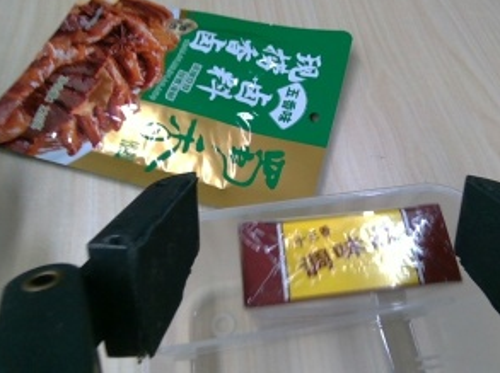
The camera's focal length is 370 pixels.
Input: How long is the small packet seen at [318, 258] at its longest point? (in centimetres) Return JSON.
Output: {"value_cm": 6}
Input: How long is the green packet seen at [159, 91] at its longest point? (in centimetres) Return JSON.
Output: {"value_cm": 23}
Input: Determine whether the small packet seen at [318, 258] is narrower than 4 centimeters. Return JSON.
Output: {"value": true}
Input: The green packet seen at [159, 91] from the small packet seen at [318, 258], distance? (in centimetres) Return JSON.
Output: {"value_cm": 21}
